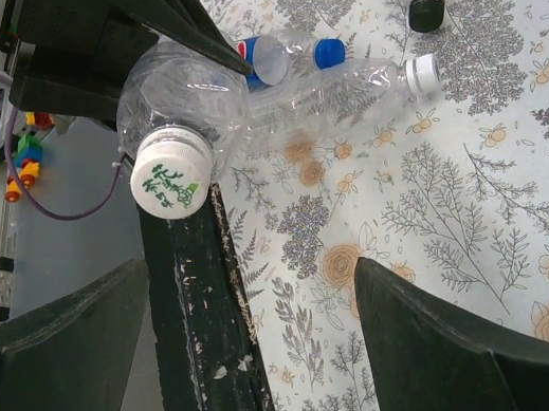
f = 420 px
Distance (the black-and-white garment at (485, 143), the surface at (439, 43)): Black-and-white garment not found.
the surface at (438, 138) distance from the blue cap at (330, 52): 14 centimeters.
the white cap at (424, 74) or the surface at (140, 125) farther away: The white cap at (424, 74).
can see the dark cap: True.
